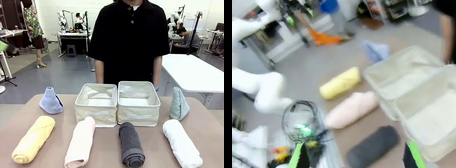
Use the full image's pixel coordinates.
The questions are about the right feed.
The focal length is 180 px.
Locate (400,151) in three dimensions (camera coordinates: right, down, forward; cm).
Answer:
(19.9, 24.1, 58.3)

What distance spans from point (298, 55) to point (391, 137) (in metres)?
3.85

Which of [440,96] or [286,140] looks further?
[286,140]

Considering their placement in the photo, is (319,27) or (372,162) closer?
(372,162)

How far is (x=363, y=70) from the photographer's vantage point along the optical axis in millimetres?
1014

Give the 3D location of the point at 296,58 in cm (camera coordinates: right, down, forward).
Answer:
(-110.5, -60.3, 403.5)

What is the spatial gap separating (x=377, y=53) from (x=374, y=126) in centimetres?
38.2

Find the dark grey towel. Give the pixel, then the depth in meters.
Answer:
(372,147), 0.574 meters

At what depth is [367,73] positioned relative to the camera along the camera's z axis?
0.76m

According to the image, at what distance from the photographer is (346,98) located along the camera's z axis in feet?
3.01

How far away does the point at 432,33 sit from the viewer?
7.885ft

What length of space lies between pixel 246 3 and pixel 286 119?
11.603 feet

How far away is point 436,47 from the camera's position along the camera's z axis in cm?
213.7

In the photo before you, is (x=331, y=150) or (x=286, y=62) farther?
(x=286, y=62)

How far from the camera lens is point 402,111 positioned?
626mm

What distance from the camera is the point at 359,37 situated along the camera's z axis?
3.32 m

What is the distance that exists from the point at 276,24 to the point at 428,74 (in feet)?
13.38

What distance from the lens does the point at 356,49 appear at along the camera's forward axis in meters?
3.04
